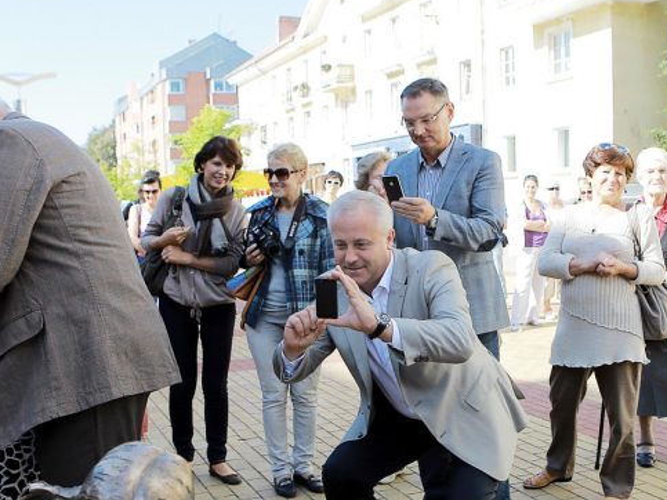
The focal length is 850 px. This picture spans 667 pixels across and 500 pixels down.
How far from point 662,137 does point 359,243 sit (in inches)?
995

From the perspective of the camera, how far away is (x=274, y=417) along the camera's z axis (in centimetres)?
556

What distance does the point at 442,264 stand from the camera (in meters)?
3.58

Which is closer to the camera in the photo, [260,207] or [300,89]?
[260,207]

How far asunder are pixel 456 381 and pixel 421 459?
33.2 inches

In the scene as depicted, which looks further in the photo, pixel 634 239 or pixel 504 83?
pixel 504 83

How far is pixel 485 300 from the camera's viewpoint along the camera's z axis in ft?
14.4

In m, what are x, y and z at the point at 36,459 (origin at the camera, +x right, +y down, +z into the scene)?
(-1.12, 0.80, 3.31)

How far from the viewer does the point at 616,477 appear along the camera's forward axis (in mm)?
4901

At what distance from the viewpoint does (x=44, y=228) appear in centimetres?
288

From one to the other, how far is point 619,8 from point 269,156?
2428 centimetres

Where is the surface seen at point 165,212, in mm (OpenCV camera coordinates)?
(-1142, -255, 5966)

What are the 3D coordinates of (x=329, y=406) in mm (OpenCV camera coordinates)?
(-35, 1505, 8162)

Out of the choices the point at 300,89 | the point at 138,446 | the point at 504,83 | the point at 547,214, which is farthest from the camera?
the point at 300,89

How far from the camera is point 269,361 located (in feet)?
18.6

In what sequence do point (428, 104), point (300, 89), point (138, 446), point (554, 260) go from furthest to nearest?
1. point (300, 89)
2. point (554, 260)
3. point (428, 104)
4. point (138, 446)

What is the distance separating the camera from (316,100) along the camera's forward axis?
153ft

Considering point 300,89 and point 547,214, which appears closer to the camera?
point 547,214

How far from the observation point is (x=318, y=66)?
154 ft

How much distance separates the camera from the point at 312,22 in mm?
46891

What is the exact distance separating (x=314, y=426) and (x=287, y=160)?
69.2 inches

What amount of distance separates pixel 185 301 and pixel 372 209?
2594 millimetres

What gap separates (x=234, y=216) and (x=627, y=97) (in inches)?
931
